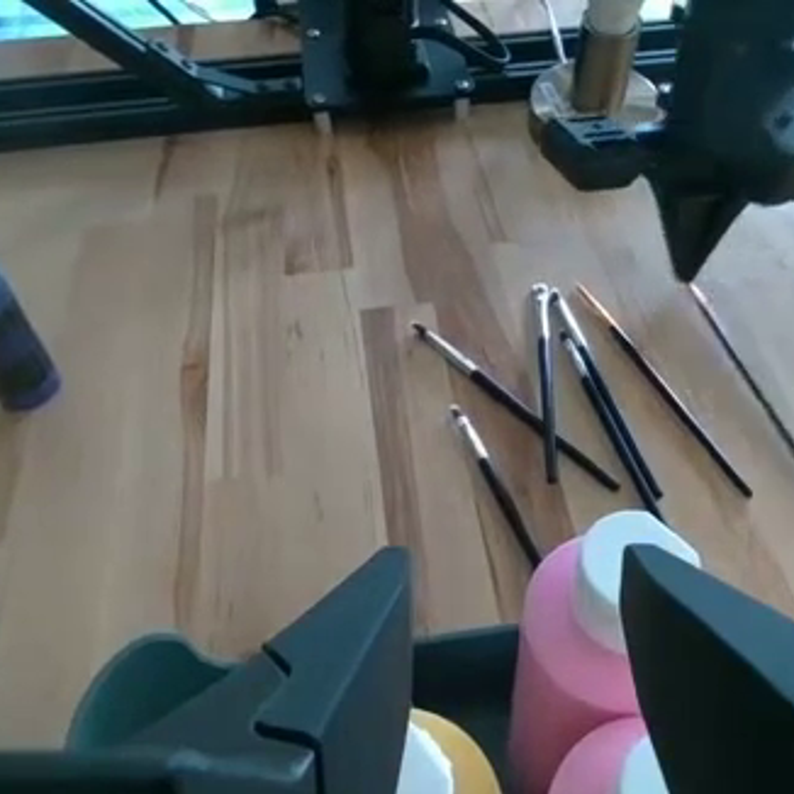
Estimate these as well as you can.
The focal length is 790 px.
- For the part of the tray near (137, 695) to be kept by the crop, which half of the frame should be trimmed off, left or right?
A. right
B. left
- A. right
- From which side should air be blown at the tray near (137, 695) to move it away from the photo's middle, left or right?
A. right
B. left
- A. right
